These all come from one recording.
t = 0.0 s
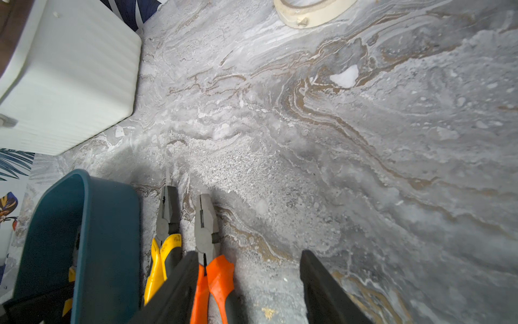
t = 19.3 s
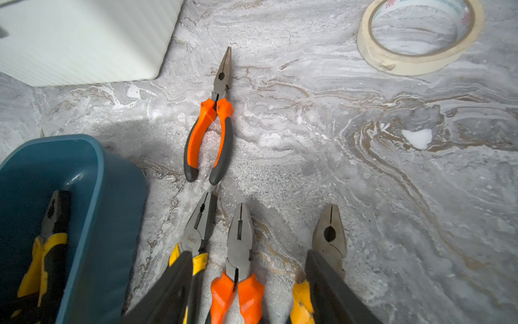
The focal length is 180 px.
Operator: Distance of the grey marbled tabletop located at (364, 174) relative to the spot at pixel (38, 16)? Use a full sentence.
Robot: The spot at pixel (38, 16) and the grey marbled tabletop located at (364, 174) are 36.7 cm apart.
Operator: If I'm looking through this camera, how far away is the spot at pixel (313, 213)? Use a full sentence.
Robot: The spot at pixel (313, 213) lies at roughly 16.3 cm from the camera.
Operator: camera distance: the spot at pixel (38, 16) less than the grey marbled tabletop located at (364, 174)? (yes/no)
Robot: no
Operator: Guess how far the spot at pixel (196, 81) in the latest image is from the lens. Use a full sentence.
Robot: The camera is separated from the spot at pixel (196, 81) in the latest image by 25.3 cm.
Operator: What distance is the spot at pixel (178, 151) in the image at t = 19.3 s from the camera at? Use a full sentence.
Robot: The scene depth at the spot at pixel (178, 151) in the image at t = 19.3 s is 22.3 cm.
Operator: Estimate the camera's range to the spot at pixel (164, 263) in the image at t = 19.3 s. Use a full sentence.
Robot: Along the camera's viewing axis, the spot at pixel (164, 263) in the image at t = 19.3 s is 18.4 cm out.
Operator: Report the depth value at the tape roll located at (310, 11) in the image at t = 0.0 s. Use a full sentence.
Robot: From where the picture was taken, the tape roll located at (310, 11) in the image at t = 0.0 s is about 16.9 cm away.
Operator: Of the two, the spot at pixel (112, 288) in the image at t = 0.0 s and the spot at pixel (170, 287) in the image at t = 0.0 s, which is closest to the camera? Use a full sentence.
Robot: Of the two, the spot at pixel (112, 288) in the image at t = 0.0 s and the spot at pixel (170, 287) in the image at t = 0.0 s, the one nearest the camera is the spot at pixel (170, 287) in the image at t = 0.0 s.
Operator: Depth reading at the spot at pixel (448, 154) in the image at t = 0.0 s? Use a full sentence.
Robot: The distance between the lens and the spot at pixel (448, 154) in the image at t = 0.0 s is 11.3 cm.
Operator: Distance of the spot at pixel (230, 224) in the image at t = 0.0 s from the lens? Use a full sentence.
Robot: The spot at pixel (230, 224) in the image at t = 0.0 s lies at roughly 17.4 cm from the camera.
